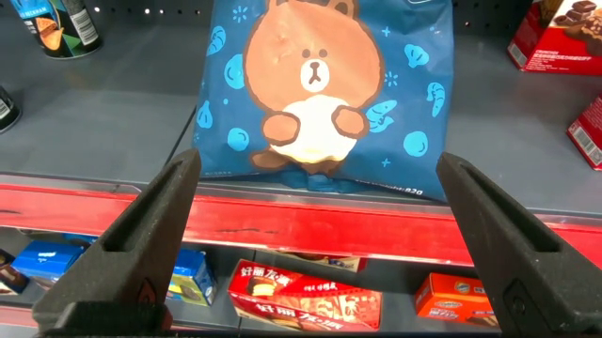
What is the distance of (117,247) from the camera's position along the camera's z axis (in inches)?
3.05

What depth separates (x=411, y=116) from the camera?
197 mm

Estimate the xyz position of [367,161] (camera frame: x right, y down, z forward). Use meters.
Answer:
(0.044, -0.005, 0.199)

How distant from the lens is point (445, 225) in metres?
0.227

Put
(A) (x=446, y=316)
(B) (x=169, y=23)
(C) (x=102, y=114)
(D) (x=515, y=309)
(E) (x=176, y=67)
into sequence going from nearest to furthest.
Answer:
1. (D) (x=515, y=309)
2. (C) (x=102, y=114)
3. (E) (x=176, y=67)
4. (B) (x=169, y=23)
5. (A) (x=446, y=316)

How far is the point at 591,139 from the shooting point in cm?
25.4

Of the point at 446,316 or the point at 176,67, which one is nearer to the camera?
the point at 176,67

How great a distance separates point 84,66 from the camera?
1.208 feet

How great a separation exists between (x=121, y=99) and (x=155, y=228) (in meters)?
0.297

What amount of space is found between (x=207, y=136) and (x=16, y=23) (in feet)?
1.566

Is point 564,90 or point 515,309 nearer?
point 515,309

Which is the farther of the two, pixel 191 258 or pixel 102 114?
pixel 191 258

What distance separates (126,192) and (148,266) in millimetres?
198

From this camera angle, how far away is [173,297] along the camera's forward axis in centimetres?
57.8

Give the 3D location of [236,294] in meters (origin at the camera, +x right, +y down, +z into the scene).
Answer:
(-0.103, 0.206, 0.500)

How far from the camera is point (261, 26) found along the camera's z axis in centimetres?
18.3

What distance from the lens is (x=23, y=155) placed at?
26.8 centimetres

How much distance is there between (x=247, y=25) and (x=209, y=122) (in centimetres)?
6.6

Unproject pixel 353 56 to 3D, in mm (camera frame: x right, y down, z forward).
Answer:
(33, -69, 191)

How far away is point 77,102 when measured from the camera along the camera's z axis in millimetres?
319

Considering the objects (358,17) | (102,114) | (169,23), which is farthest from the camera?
(169,23)

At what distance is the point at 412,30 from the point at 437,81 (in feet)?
0.123
